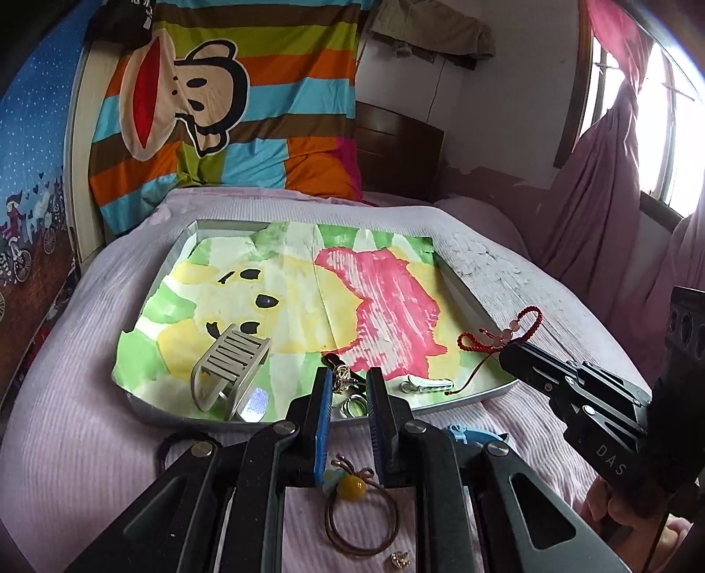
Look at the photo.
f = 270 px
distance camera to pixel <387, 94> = 1.241 m
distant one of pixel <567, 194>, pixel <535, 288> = pixel <567, 194>
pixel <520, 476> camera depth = 0.052 m
